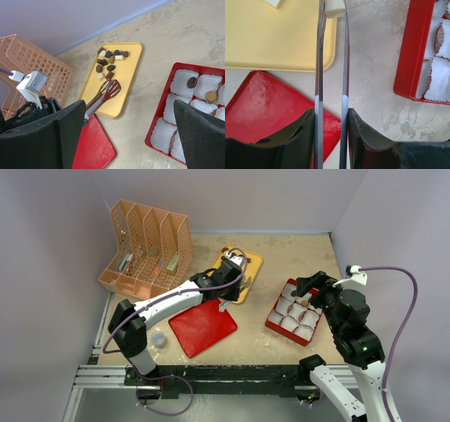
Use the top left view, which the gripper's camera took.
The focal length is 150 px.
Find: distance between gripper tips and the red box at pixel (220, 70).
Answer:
I estimate 35.0 centimetres.
